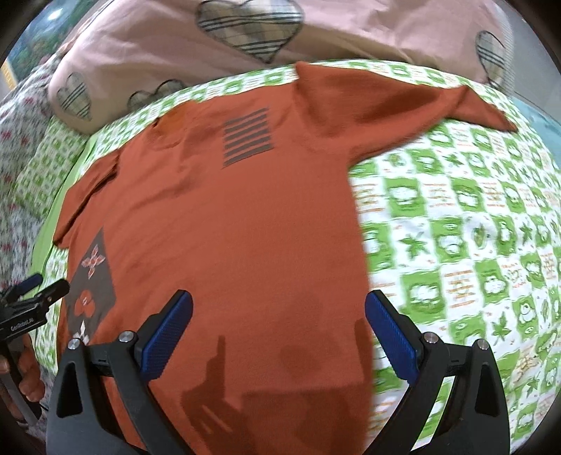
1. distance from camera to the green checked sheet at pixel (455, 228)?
About 13.6 cm
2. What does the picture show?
A rust-orange long-sleeved top is spread out on a bed with a green and white patterned sheet, with black gripper parts at the bottom of the view.
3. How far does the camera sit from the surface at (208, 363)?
About 15.0 cm
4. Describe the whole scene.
A rust-orange long-sleeved garment with dark patches lies on a bed covered in a green and white checked, floral sheet. Behind it is a pinkish-beige fabric with dark plaid heart shapes. Black gripper fingers reach in from the bottom, and another dark mechanical part is at the left edge.
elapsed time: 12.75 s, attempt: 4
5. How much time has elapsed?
12.75 s
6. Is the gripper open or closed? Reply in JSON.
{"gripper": "open"}
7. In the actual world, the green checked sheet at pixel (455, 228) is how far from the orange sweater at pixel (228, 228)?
About 21.1 cm
